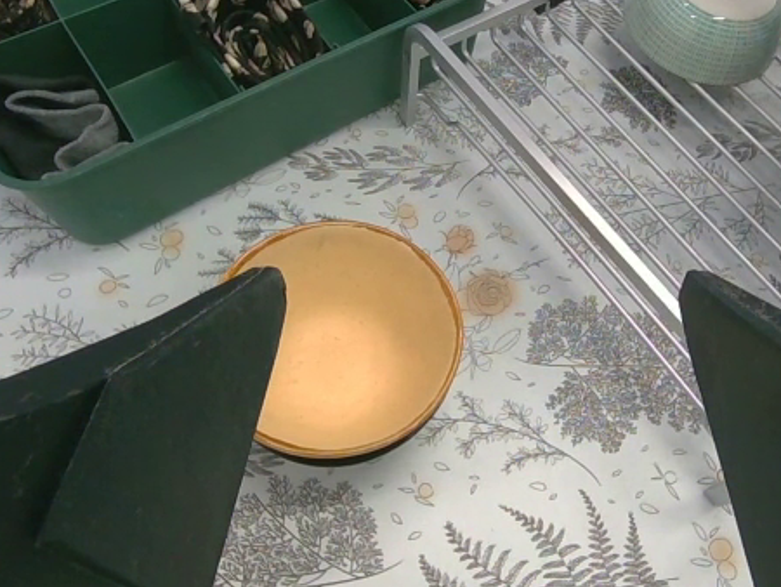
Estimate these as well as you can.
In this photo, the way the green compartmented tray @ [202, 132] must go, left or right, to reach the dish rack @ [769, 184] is right.
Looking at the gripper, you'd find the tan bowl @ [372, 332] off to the left in this shot.
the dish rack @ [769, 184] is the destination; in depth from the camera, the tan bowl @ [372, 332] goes farther
